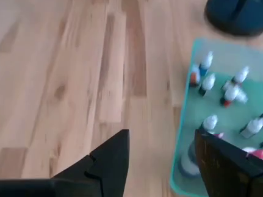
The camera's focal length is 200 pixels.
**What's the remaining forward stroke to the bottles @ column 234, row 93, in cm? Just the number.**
21.8

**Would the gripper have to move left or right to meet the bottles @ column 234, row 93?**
right

